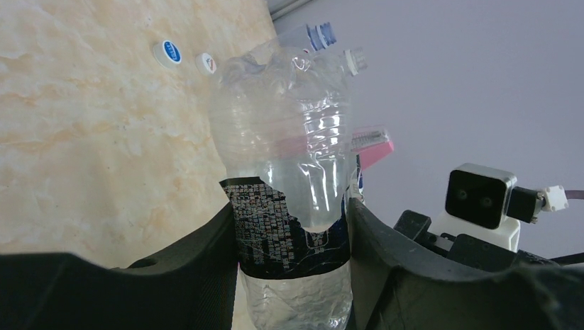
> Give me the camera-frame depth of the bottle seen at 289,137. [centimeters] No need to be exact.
It's about 11 cm away.
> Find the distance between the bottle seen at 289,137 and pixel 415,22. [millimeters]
About 793 mm, straight-line.
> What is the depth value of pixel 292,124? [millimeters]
114 mm or so.
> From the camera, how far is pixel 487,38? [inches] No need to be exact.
Close to 27 in.
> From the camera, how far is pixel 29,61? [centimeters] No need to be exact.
Close to 22 cm.
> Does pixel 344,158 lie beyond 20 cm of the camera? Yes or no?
No
